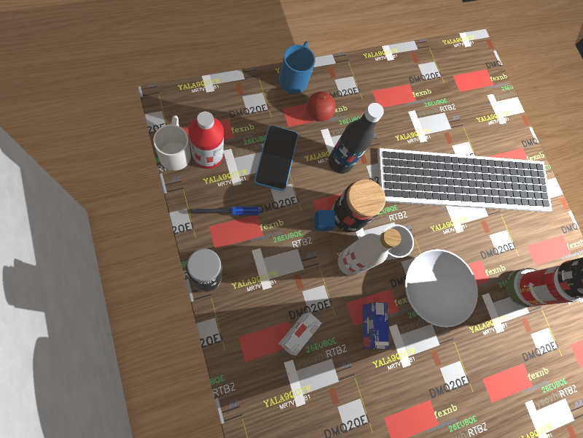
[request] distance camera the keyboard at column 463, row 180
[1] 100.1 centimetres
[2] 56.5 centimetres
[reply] 1
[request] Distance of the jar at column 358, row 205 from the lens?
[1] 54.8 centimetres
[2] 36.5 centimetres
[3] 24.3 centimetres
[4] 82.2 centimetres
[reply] 4
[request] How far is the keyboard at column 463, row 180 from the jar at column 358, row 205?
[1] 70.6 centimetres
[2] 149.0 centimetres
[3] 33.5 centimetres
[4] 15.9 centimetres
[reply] 3
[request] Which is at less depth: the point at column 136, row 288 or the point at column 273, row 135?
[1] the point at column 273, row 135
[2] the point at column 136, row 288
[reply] 1
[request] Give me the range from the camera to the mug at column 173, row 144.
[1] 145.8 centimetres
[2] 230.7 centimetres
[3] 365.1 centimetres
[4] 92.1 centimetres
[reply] 4
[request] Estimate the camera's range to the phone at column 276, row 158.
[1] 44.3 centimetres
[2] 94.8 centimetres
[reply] 2
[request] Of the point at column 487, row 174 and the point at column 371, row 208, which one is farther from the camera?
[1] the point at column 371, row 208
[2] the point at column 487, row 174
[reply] 2
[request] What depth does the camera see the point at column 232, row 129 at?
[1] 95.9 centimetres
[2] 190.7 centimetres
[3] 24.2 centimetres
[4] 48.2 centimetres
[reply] 1
